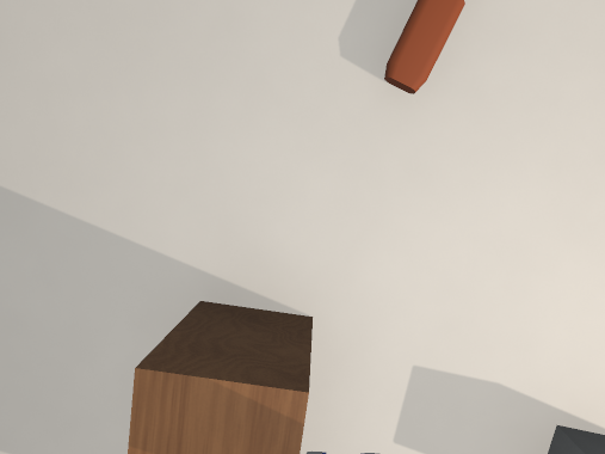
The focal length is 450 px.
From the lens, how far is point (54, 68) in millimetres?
207

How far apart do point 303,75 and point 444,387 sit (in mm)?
163

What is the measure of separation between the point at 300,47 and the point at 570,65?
0.394 ft

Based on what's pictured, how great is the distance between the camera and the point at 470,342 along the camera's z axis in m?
0.21

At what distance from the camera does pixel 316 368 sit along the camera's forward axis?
21.7 cm

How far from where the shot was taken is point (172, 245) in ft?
0.70

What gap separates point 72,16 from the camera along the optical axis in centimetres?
20.4

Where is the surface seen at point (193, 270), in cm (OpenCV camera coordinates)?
(-5.2, 2.1, 21.4)

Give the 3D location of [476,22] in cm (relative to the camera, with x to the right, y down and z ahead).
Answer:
(7.6, -8.9, 19.7)

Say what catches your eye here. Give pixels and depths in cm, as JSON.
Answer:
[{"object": "plug", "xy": [430, 24], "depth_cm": 18.6}, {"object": "block", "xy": [217, 422], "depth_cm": 14.0}]

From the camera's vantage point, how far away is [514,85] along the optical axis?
0.20 metres

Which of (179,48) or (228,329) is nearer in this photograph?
(228,329)

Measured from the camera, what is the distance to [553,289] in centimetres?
20.9

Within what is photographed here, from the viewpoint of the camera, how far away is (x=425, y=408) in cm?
21.7

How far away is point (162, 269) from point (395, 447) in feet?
0.48

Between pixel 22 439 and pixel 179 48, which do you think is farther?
pixel 22 439

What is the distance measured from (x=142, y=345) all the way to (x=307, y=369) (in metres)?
0.10
